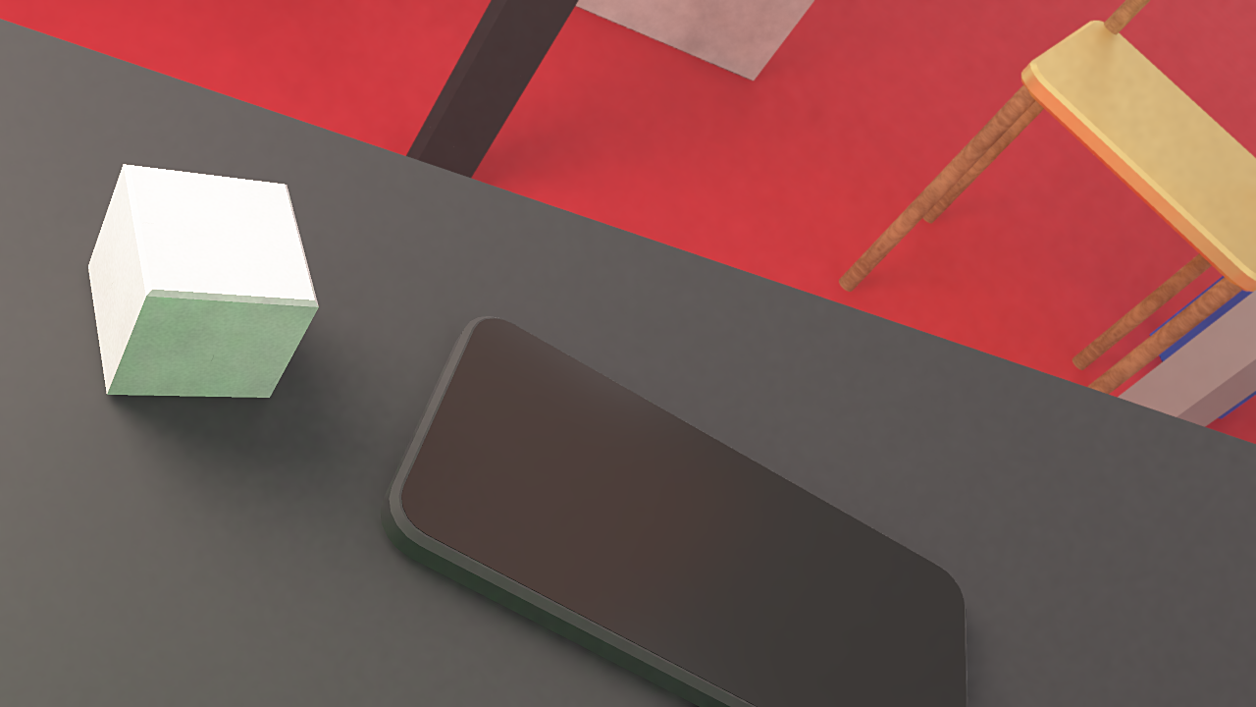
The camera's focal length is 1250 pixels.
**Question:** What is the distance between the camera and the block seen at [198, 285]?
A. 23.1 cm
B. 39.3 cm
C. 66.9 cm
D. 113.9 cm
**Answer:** A

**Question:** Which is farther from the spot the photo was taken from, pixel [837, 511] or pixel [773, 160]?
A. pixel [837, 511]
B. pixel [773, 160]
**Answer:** B

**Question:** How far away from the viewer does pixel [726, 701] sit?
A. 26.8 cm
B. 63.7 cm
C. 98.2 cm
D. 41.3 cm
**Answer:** A

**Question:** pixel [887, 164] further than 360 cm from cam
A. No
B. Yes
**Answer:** A

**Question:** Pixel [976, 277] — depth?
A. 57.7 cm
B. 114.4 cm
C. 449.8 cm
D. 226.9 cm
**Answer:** D

